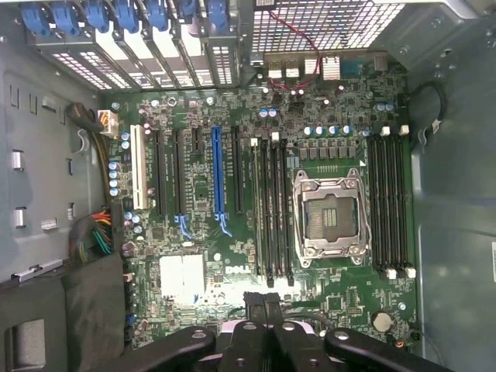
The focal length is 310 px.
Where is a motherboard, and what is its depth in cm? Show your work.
Pixel: (250, 189)
Opposite edges: (125, 222), (410, 204)
Size in the image = √((410 - 125)² + (222 - 204)²) = 286 px
Actual size ≈ 30.1 cm
Depth = focal length · actual size / size in the image = 310 · 30.1 / 286 = 32.6 cm
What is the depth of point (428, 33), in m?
0.227
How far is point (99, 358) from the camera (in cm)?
24.7
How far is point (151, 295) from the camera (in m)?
0.321
